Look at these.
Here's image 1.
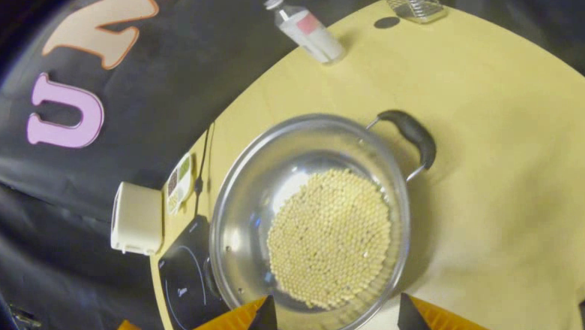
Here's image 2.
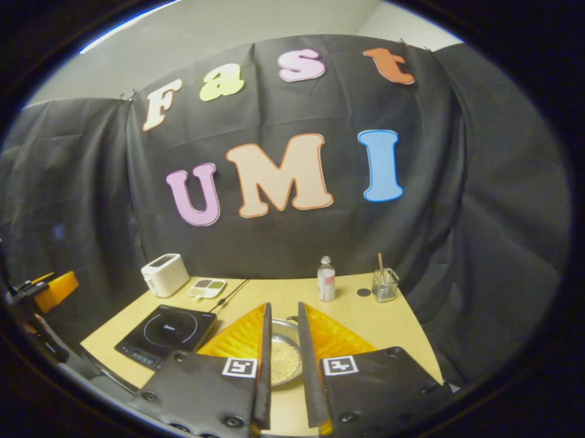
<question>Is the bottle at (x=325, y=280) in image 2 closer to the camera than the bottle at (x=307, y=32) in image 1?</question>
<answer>No.</answer>
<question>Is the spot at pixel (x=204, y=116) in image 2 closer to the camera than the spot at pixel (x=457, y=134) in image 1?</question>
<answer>No.</answer>
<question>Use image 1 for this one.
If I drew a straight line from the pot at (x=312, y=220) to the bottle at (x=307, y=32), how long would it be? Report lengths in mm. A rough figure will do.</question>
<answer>Roughly 346 mm.</answer>
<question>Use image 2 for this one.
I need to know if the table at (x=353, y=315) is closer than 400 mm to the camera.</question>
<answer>No.</answer>
